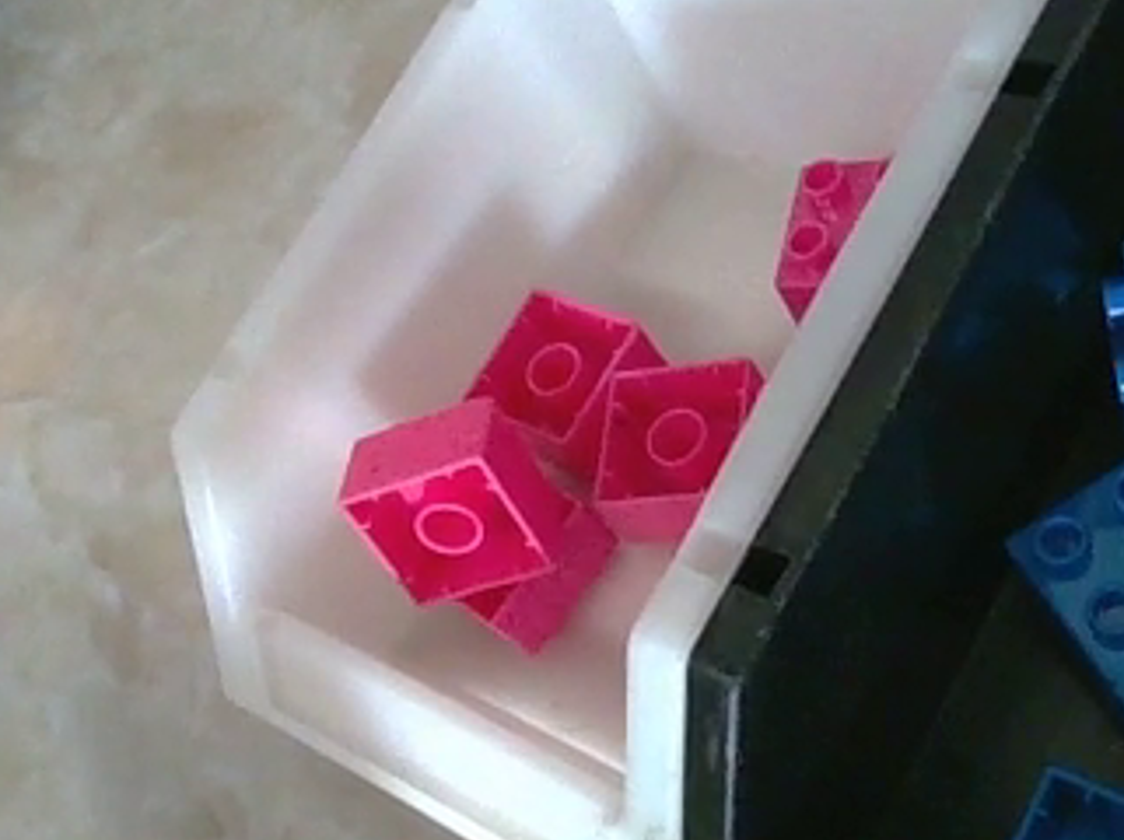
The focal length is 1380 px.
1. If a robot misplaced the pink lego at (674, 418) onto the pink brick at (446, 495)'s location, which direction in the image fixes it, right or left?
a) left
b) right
b
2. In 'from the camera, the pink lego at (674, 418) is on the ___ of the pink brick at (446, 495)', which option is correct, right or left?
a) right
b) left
a
